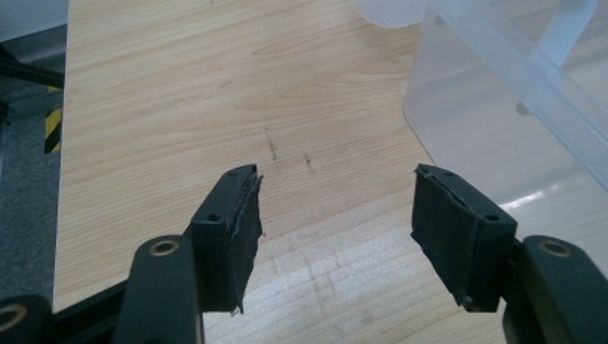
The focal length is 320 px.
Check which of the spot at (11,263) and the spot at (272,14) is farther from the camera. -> Probably the spot at (11,263).
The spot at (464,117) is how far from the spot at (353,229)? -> ~0.087 metres
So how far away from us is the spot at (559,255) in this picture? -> Its depth is about 0.064 metres.
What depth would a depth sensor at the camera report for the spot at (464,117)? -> It's about 0.168 metres away.
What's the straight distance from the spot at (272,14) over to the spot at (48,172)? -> I get 1.013 metres.
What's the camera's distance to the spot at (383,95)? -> About 0.240 metres.
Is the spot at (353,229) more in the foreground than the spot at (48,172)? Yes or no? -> yes
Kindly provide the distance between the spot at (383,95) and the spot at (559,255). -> That's roughly 0.192 metres.
